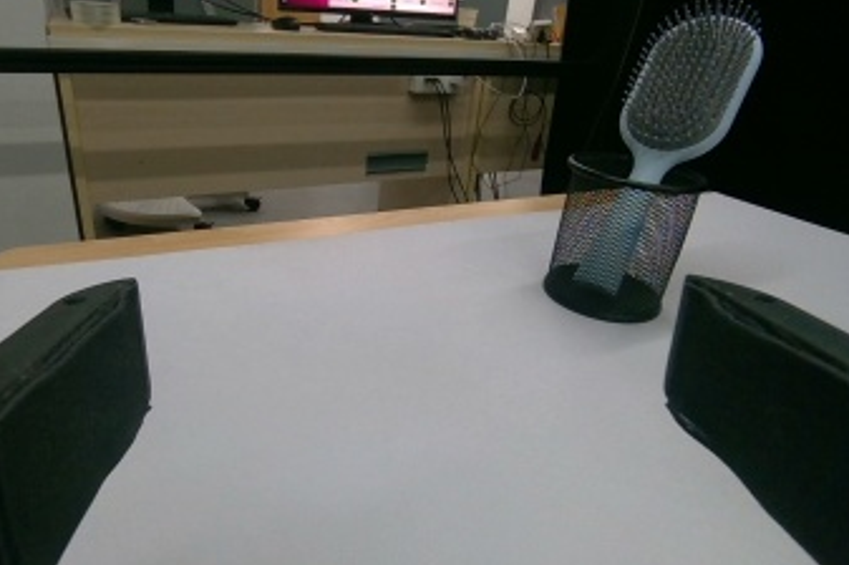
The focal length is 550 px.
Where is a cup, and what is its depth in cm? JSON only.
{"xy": [628, 218], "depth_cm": 35.1}
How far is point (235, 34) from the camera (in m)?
1.333
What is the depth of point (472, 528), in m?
0.218
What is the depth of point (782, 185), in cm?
115.5
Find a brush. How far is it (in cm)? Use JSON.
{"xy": [701, 56], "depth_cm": 37.5}
